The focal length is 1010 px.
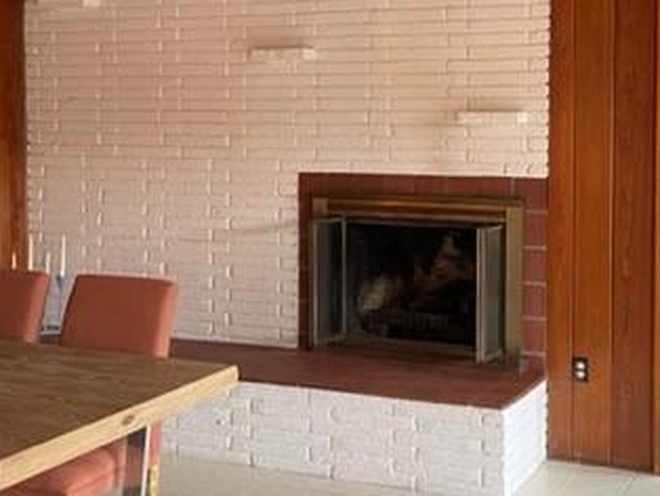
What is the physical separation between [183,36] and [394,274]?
1.55m

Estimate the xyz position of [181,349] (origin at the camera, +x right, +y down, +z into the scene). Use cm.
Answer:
(-68, 47, 489)

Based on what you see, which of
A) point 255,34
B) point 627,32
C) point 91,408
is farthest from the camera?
point 255,34

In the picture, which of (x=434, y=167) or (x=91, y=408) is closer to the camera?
(x=91, y=408)

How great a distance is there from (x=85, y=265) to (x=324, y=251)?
4.82 feet

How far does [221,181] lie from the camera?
4938 millimetres

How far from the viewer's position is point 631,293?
4055mm

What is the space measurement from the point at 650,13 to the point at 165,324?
7.22 feet

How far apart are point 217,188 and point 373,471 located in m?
1.62

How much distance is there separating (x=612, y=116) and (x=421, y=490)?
1.67 meters

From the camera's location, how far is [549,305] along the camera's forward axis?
4.22m

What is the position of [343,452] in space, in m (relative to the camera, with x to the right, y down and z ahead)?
(0.06, 0.81, 4.15)

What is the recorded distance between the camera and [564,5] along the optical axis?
402 centimetres

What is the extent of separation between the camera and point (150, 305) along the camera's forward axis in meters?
3.53

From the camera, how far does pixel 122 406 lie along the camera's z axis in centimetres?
274

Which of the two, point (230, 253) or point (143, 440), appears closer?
point (143, 440)

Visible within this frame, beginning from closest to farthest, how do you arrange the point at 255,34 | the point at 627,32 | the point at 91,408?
1. the point at 91,408
2. the point at 627,32
3. the point at 255,34

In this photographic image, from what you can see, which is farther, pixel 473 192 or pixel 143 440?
pixel 473 192

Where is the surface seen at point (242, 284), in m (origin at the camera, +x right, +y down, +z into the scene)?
(-0.41, 0.17, 4.93)

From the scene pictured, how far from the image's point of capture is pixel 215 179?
4.96 m

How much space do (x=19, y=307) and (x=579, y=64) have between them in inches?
91.8

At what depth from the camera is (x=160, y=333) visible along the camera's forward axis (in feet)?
11.4

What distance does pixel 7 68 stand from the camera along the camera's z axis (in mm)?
5393
